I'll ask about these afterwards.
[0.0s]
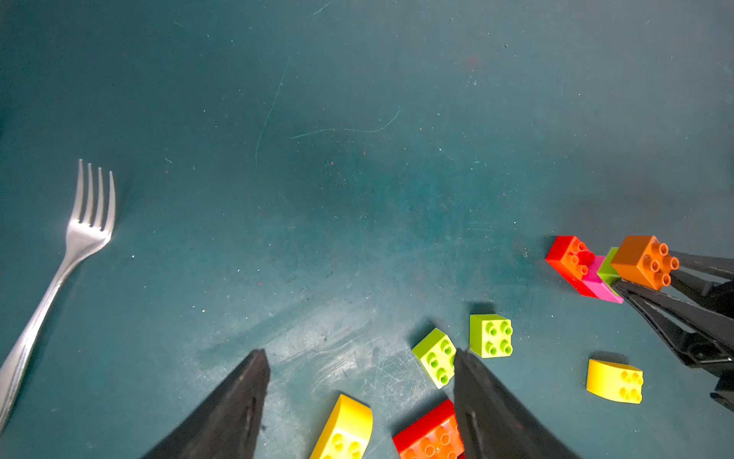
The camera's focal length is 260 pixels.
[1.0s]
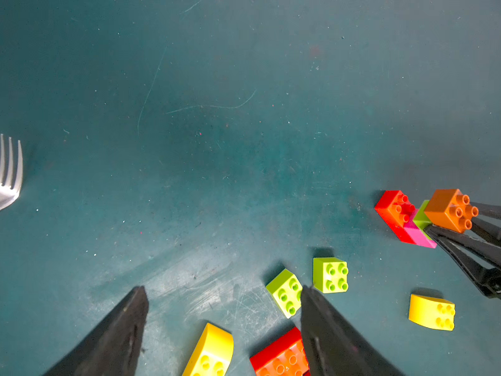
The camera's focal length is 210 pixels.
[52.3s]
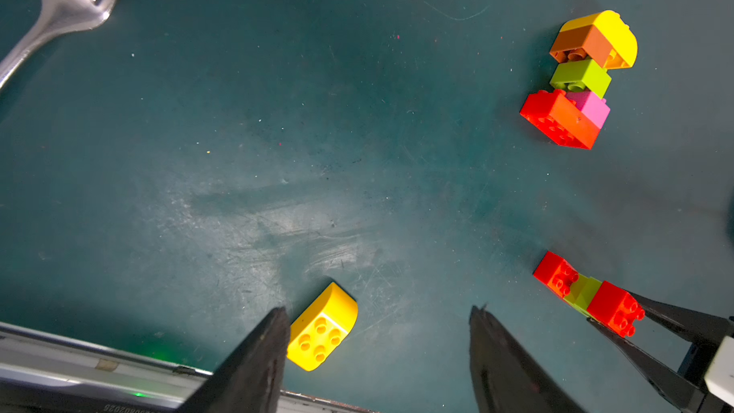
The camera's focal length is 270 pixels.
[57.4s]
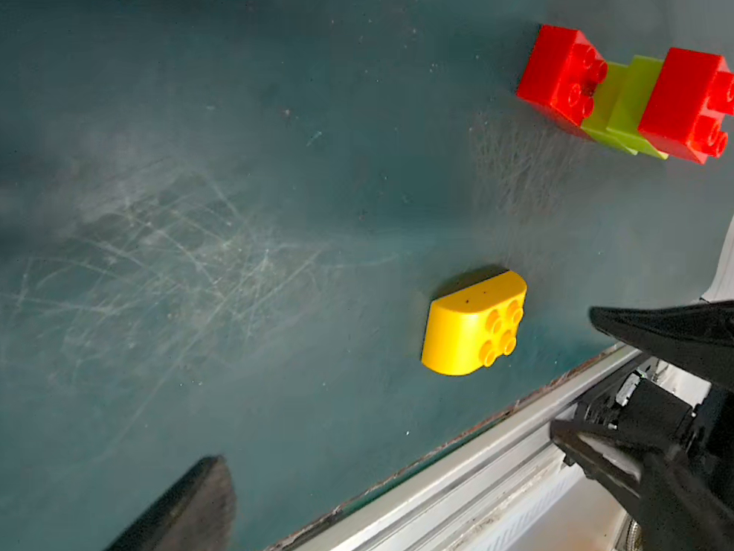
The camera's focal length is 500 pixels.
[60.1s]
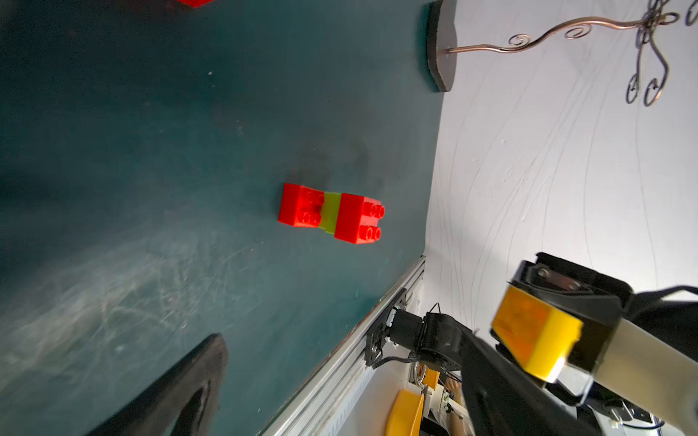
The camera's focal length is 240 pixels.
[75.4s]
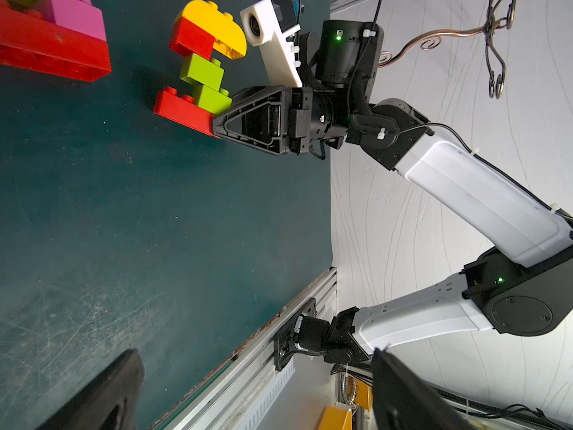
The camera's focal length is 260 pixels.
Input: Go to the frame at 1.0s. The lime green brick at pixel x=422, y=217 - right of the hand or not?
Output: yes
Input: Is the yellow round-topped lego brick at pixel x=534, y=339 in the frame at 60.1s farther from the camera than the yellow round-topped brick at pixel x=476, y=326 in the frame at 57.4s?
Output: no
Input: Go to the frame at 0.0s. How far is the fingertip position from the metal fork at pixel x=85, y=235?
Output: about 22.0 cm
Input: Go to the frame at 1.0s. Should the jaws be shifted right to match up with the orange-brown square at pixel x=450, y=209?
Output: yes
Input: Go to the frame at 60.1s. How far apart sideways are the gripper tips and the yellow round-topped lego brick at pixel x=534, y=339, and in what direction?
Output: right 9.9 cm
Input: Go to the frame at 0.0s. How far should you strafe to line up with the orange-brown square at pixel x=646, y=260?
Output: right 23.0 cm
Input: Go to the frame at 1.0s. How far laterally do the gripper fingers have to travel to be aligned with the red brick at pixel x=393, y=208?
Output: right 20.4 cm
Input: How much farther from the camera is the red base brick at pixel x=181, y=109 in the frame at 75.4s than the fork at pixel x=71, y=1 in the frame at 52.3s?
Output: 8.2 cm
